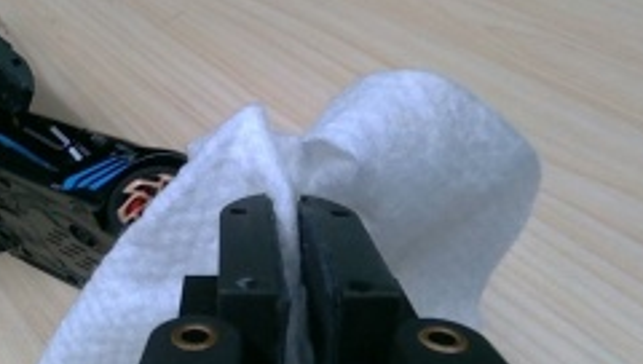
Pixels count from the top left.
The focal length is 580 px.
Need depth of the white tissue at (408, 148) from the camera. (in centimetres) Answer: 11.4 centimetres
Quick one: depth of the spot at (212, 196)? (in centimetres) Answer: 9.9 centimetres
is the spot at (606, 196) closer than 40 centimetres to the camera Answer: yep
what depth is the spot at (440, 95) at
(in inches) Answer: 4.5 inches
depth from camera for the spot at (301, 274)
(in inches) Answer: 3.7 inches
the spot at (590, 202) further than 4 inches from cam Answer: yep
